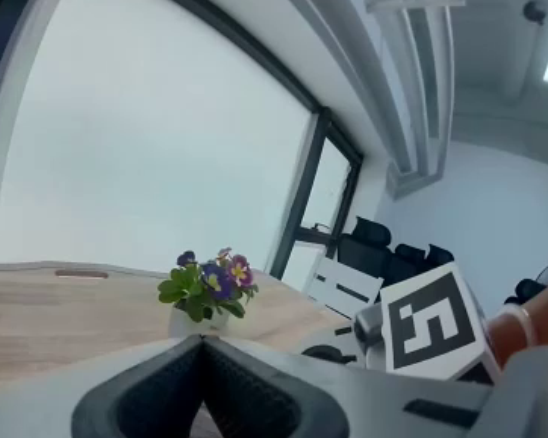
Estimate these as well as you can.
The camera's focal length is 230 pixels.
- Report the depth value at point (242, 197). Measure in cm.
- Depth: 124 centimeters.
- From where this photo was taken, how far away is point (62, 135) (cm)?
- Depth: 50 centimeters.
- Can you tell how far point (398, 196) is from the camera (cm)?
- Looks like 294 centimeters.
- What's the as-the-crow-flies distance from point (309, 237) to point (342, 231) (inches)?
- 22 inches
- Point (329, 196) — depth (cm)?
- 203 centimeters from the camera.
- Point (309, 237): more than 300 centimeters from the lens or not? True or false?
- False
